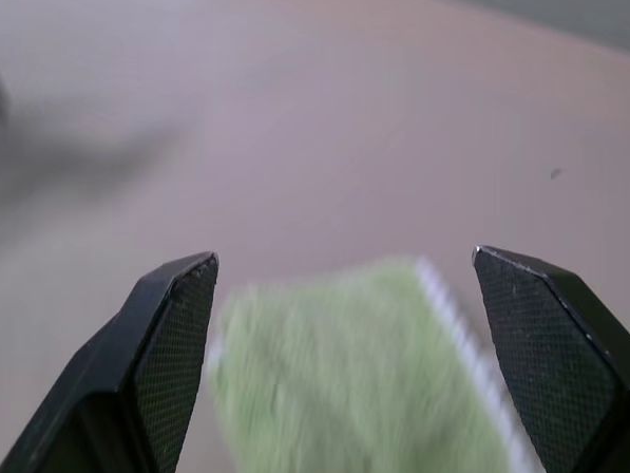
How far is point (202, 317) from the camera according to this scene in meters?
0.092

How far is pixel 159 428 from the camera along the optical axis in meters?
0.066

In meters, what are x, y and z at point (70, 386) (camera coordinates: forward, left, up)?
(0.058, 0.034, -0.021)

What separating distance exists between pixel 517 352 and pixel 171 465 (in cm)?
6.9

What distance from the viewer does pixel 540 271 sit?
0.255 ft

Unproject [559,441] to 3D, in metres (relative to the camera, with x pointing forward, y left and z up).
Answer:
(0.070, -0.041, -0.035)

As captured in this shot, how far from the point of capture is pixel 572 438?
6.7 cm

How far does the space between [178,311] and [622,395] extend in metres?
0.070

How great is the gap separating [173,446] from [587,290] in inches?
3.02

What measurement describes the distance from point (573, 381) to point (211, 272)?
0.076 meters

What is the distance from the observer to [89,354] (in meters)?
0.062

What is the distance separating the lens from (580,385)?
0.215 ft

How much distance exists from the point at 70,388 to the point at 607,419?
0.077 metres

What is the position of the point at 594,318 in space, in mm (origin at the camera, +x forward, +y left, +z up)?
(67, -45, -13)

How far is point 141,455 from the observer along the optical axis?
0.207 ft

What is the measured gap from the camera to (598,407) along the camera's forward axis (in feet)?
0.203

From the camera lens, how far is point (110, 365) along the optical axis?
0.195 feet
